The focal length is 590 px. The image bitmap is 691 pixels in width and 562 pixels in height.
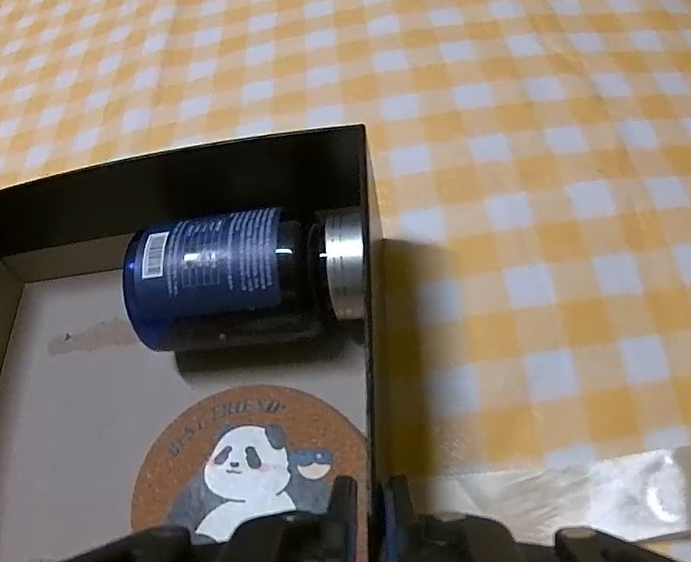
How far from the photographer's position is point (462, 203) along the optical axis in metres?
0.266

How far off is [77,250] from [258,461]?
14.0cm

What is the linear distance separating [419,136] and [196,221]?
0.127m

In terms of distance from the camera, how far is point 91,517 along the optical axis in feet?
0.704

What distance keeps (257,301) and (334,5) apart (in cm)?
25.3

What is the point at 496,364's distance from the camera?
0.223 metres

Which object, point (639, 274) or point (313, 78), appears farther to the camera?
point (313, 78)

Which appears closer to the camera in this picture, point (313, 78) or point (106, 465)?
point (106, 465)

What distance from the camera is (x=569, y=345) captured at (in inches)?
8.72

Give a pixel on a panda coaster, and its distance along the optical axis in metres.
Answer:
(243, 468), 0.209 metres

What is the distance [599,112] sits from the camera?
28.2cm

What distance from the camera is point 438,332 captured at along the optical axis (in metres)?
0.235

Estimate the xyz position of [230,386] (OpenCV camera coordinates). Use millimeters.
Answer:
(-47, 42, 237)

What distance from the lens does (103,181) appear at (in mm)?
233

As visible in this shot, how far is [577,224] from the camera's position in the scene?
0.818 feet

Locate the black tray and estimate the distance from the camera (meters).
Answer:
(155, 172), 0.227 meters

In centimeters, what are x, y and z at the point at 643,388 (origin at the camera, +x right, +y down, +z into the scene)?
(11.5, 4.0, 20.7)

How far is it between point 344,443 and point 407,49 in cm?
23.2

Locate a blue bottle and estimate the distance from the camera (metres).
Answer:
(235, 276), 0.207 metres

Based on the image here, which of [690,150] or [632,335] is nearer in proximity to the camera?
[632,335]
